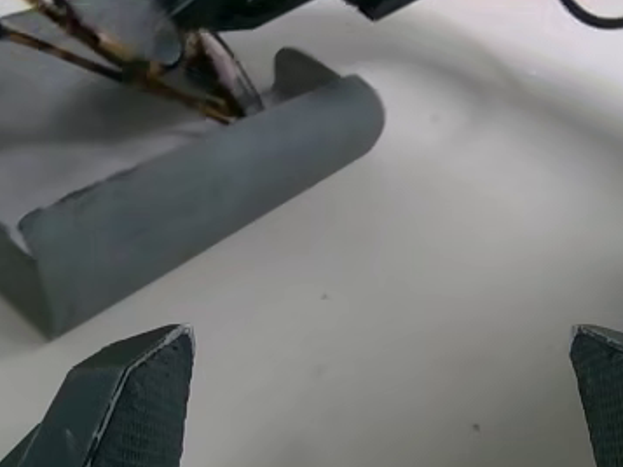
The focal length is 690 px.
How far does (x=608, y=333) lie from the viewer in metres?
0.097

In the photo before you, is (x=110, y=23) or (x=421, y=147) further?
(x=421, y=147)

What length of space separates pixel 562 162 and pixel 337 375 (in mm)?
159

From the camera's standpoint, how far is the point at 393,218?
25.2cm

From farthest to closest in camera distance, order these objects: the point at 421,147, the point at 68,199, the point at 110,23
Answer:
1. the point at 421,147
2. the point at 110,23
3. the point at 68,199

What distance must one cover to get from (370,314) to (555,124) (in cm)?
16.0

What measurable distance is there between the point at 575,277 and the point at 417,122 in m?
0.102

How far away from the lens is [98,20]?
0.219 m

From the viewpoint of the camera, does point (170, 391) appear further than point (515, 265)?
No

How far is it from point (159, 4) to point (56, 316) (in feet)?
0.350

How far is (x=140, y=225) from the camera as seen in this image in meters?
0.200

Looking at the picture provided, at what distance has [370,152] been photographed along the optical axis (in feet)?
0.921

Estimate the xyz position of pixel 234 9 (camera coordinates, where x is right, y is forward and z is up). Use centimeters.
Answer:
(-2.6, 23.7, 7.5)

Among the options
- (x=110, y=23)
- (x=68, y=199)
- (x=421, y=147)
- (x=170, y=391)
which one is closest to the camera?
(x=170, y=391)

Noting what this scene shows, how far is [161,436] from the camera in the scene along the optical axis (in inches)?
3.37

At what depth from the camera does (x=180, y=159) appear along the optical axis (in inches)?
8.17

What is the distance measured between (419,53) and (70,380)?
0.309m

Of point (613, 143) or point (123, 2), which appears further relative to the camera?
point (613, 143)

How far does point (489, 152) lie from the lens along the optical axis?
0.293 m

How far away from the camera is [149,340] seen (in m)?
0.091

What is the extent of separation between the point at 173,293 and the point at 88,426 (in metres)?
0.144

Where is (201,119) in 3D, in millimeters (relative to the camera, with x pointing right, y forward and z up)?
(-43, 274, 44)

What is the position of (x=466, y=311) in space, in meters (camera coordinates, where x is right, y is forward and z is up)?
(0.050, 0.219, -0.025)
